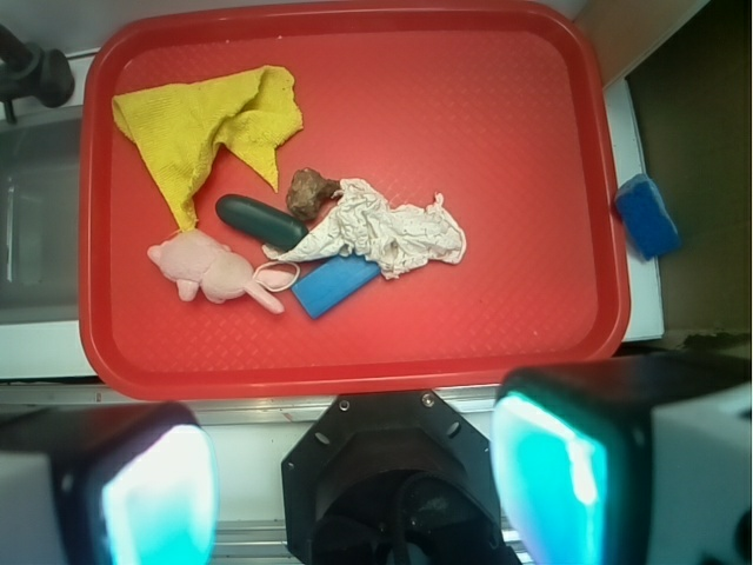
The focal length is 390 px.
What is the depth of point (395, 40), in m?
0.301
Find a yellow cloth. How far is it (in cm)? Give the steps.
Pixel: (206, 131)
Opposite edges: (146, 164), (299, 131)
Apparent size = √((299 - 146)² + (164 - 131)²) = 157 px
Actual size ≈ 11.6 cm
Distance = focal length × actual size / apparent size = 390 × 11.6 / 157 = 28.8 cm
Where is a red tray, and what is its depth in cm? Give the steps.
Pixel: (518, 175)
Opposite edges: (80, 210), (614, 183)
Apparent size = √((614 - 80)² + (210 - 183)²) = 535 px
Actual size ≈ 39.8 cm
Distance = focal length × actual size / apparent size = 390 × 39.8 / 535 = 29.0 cm
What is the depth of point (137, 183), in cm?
28.8
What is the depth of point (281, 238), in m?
0.268
